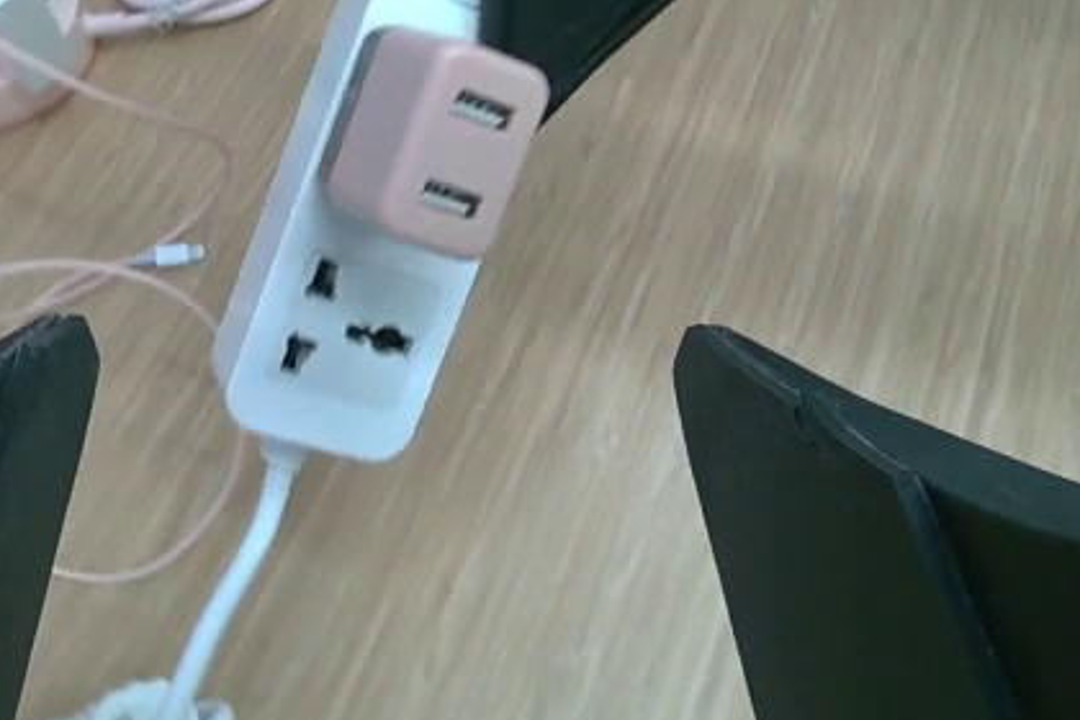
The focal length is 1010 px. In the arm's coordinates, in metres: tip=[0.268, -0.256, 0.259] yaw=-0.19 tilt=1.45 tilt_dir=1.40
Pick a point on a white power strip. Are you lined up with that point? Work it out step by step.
White power strip: at (348, 315)
Spot straight below the gripper: (465, 654)
Offset right in the image ≈ -0.017 m
Offset up in the image ≈ 0.044 m
Image right, in the arm's axes = (cos(yaw), sin(yaw)) = (cos(-0.19), sin(-0.19)) = (0.982, -0.189)
Image up, in the arm's axes = (-sin(yaw), cos(yaw)) = (0.189, 0.982)
Move = offset right × image right + offset up × image up = -0.017 × (0.982, -0.189) + 0.044 × (0.189, 0.982) = (-0.008, 0.046) m
Target = tip + move = (0.268, -0.256) + (-0.008, 0.046) = (0.260, -0.210) m
Distance to move = √((-0.008)² + 0.046²) = 0.047 m
Lined up (within 0.02 m)? 0.047 ≥ 0.02, so no
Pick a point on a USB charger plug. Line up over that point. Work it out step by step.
USB charger plug: at (438, 135)
Spot straight below the gripper: (465, 654)
Offset right in the image ≈ 0.008 m, ignoring height (the point only appears left of the landing spot because of the viewpoint)
Offset up in the image ≈ 0.050 m
Image right, in the arm's axes = (cos(yaw), sin(yaw)) = (cos(-0.19), sin(-0.19)) = (0.982, -0.189)
Image up, in the arm's axes = (-sin(yaw), cos(yaw)) = (0.189, 0.982)
Move = offset right × image right + offset up × image up = 0.008 × (0.982, -0.189) + 0.050 × (0.189, 0.982) = (0.017, 0.048) m
Target = tip + move = (0.268, -0.256) + (0.017, 0.048) = (0.285, -0.208) m
Distance to move = √(0.017² + 0.048²) = 0.051 m
Already lined up (within 0.02 m)? 0.051 ≥ 0.02, so no
